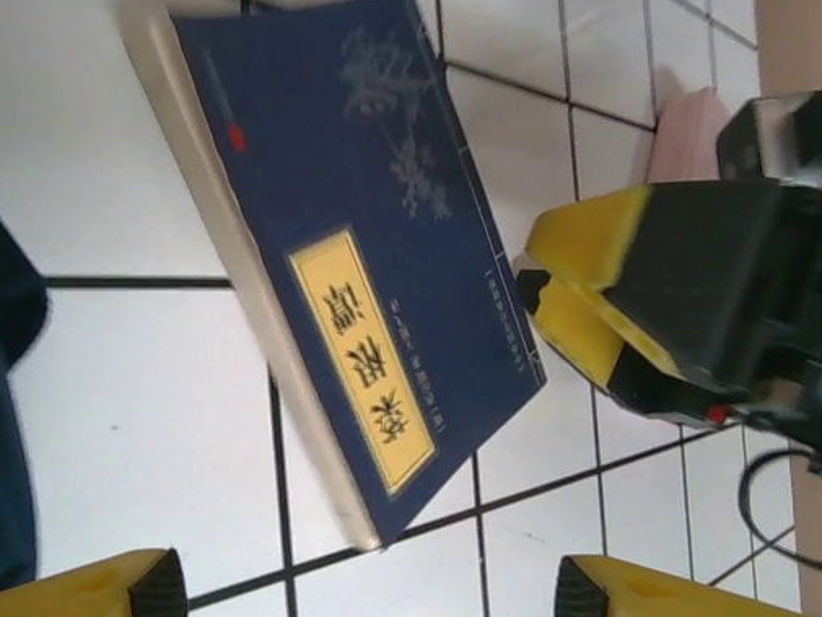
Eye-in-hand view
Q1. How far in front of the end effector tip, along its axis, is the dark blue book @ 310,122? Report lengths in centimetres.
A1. Along the gripper's pointing direction, the dark blue book @ 310,122 lies ahead of the fingertips by 16.7 cm.

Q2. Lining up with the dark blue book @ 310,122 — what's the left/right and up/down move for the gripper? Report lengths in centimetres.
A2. Depth aside, aligning with the dark blue book @ 310,122 needs a move of 2.0 cm to the left and 4.4 cm up.

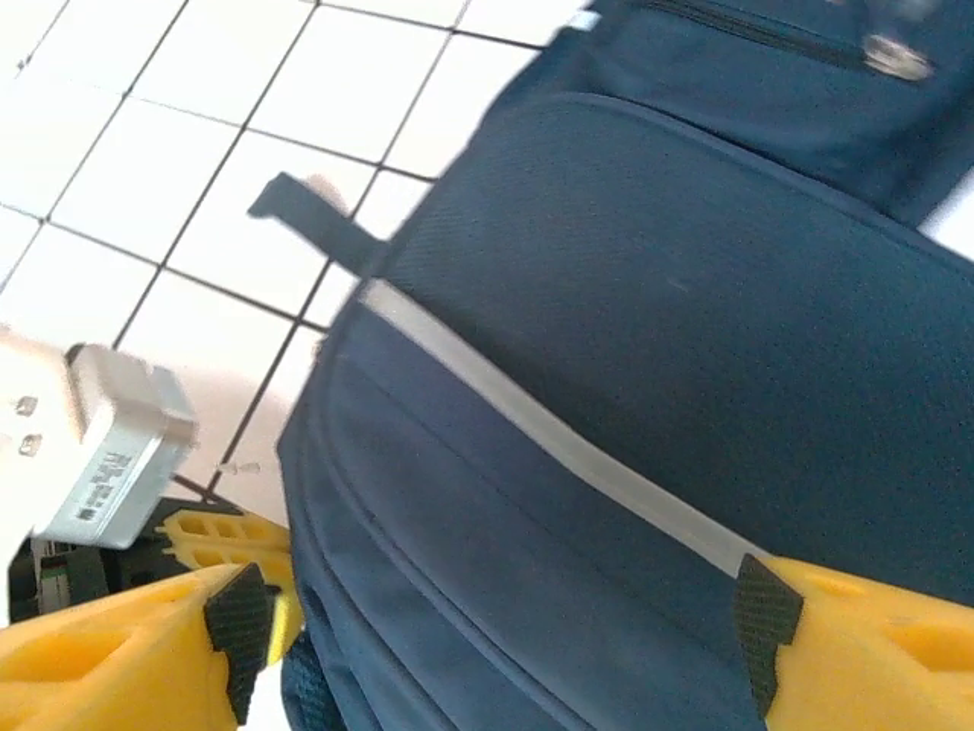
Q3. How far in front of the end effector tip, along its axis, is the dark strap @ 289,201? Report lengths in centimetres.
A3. Along the gripper's pointing direction, the dark strap @ 289,201 lies ahead of the fingertips by 28.4 cm.

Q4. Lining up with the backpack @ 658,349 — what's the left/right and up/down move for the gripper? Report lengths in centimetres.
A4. Depth aside, aligning with the backpack @ 658,349 needs a move of 4.8 cm to the right and 0.0 cm up.

